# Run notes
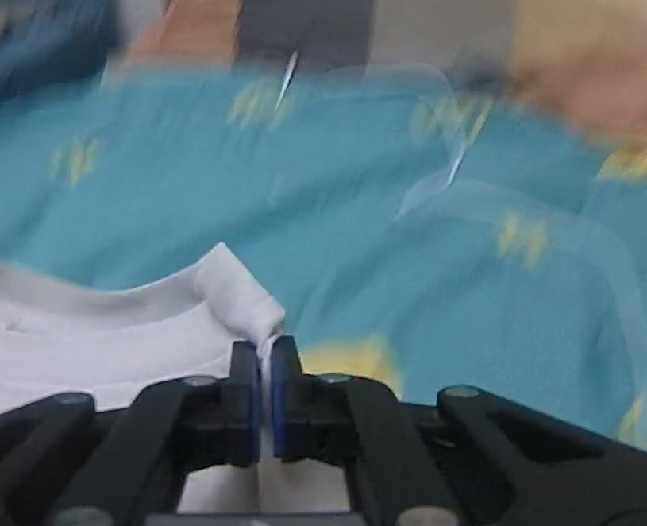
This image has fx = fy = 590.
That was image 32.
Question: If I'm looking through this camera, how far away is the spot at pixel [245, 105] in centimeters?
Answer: Roughly 65.0cm.

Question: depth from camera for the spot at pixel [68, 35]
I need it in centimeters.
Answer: The spot at pixel [68, 35] sits about 94.2cm away.

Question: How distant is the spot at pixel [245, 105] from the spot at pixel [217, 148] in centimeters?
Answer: Looks like 10.9cm.

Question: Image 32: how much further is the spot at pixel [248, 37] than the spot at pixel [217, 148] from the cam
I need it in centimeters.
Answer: 20.7cm.

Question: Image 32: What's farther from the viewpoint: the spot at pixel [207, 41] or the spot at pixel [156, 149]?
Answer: Probably the spot at pixel [207, 41].

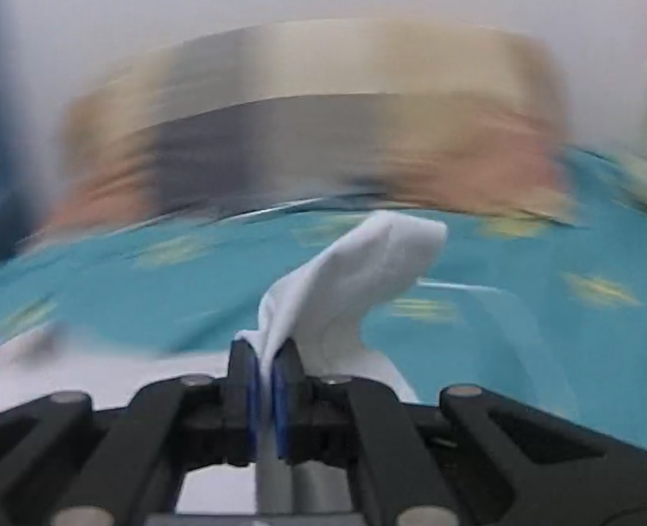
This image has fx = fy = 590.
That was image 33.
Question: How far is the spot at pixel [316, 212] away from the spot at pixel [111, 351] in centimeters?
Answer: My estimate is 33.5cm.

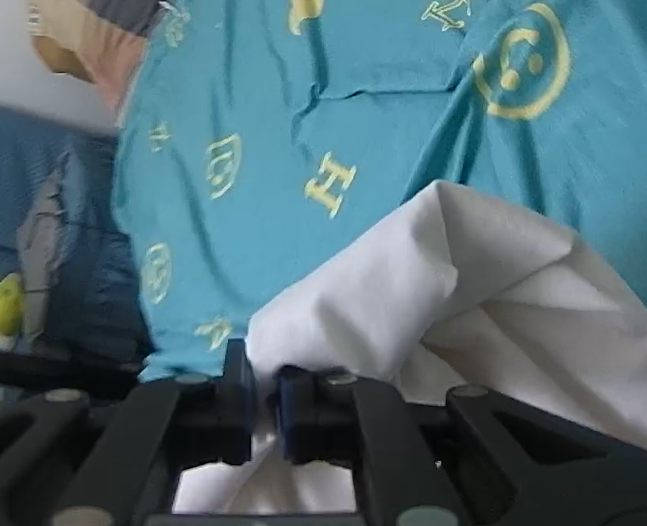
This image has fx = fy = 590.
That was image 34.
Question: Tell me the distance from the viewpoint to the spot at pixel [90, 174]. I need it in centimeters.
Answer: Maybe 123.6cm.

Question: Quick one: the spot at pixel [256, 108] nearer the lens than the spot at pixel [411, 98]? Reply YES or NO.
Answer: NO.

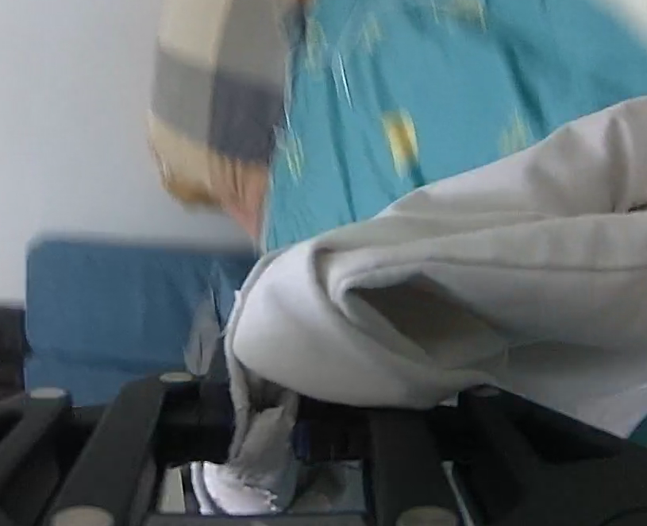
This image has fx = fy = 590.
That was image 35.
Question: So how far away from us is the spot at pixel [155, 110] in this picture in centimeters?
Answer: It's 131.3cm away.

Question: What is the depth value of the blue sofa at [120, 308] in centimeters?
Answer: Maybe 166.3cm.

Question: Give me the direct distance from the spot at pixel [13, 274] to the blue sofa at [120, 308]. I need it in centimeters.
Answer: ~35.1cm

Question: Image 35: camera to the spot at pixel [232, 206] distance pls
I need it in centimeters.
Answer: Estimated at 132.8cm.

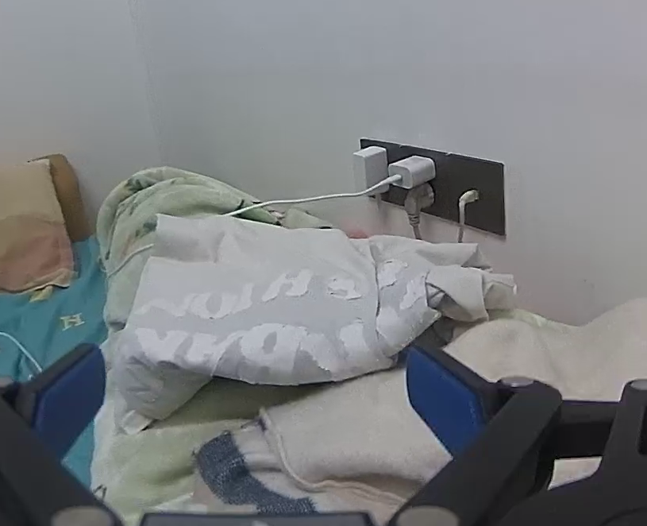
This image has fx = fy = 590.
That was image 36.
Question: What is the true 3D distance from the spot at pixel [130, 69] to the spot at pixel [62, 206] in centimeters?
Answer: Close to 46.2cm.

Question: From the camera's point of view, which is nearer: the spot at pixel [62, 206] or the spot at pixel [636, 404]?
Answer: It looks like the spot at pixel [636, 404] is nearer.

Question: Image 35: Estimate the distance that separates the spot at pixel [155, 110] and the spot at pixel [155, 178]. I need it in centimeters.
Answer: I'd say 28.4cm.

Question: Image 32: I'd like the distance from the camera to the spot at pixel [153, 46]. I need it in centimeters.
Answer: It's about 81.9cm away.

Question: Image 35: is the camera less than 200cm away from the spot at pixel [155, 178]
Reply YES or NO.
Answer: YES.

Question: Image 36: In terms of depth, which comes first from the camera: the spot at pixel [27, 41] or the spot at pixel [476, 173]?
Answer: The spot at pixel [476, 173], by the look of it.

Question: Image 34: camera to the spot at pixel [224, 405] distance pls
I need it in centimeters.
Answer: Around 10.0cm.

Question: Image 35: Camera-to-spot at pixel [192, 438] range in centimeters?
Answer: 9.5cm.

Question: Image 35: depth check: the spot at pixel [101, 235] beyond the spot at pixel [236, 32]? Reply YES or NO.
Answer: YES.

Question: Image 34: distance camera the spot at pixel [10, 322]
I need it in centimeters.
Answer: 129.2cm from the camera.

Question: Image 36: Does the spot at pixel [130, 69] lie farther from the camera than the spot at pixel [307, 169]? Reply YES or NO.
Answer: YES.

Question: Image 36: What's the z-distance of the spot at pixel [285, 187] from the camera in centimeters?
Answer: Around 114.9cm.

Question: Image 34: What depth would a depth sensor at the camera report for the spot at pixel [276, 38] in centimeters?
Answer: About 63.8cm.

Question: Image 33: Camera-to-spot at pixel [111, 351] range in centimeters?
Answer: Looks like 47.1cm.

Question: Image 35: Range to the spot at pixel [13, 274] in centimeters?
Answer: Somewhere near 160.0cm.

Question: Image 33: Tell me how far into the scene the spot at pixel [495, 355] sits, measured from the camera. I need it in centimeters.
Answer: It's 42.9cm away.

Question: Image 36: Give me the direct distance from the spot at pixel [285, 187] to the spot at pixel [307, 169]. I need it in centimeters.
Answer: I get 9.6cm.

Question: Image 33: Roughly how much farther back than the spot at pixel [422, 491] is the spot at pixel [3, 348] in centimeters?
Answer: by 38.2cm

